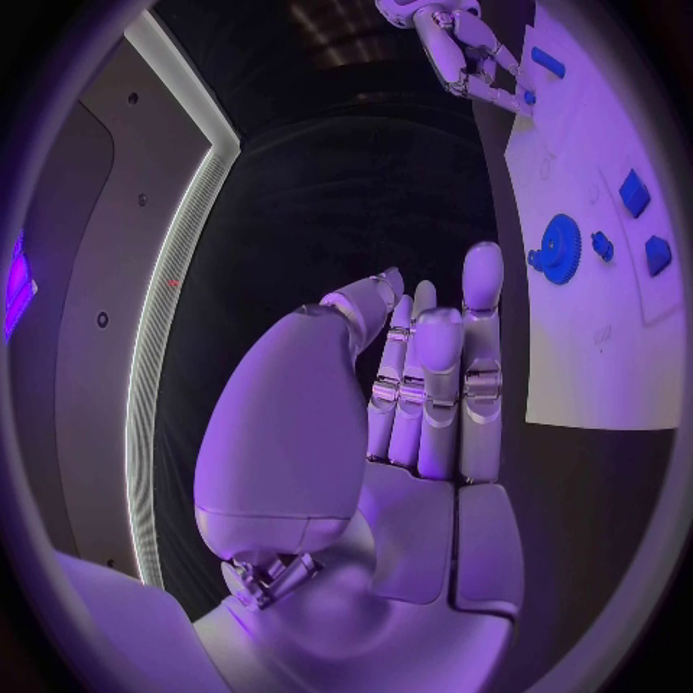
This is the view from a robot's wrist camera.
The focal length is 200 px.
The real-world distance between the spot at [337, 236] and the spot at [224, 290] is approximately 0.586 m.
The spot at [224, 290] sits 0.818 m from the camera.
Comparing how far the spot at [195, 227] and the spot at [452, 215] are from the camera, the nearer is the spot at [452, 215].
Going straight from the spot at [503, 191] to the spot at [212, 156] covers 1.661 m.
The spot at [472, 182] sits 0.575 m from the camera.
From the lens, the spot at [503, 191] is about 0.268 m away.
